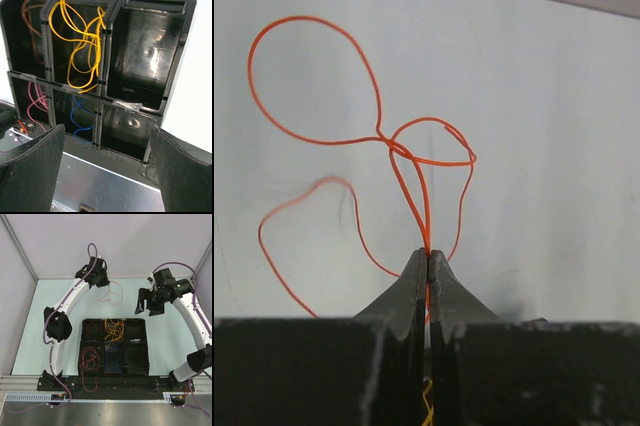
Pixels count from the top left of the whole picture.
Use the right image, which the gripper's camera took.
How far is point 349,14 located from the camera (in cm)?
30.9

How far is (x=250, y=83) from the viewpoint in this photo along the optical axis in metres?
0.283

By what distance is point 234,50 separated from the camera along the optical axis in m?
0.277

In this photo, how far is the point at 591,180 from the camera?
442mm

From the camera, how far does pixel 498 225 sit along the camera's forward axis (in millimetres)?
391

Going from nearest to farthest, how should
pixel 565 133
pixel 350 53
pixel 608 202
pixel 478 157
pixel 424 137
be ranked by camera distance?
pixel 350 53
pixel 424 137
pixel 478 157
pixel 565 133
pixel 608 202

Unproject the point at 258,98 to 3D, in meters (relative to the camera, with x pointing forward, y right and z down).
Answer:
(0.286, -0.139, -0.095)

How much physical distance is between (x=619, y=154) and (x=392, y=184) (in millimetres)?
321

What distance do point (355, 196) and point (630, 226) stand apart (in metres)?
0.385

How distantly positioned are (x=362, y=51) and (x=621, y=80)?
1.126 ft

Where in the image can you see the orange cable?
[426,222]

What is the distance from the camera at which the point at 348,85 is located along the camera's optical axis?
31.4cm

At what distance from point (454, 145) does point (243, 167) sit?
19.7 centimetres

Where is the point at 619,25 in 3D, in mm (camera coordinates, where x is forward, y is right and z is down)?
(440, 247, -242)

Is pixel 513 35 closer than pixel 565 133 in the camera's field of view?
Yes

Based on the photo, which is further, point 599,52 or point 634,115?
point 634,115

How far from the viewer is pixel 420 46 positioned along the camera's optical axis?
1.108 ft

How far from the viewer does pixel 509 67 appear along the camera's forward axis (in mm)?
380
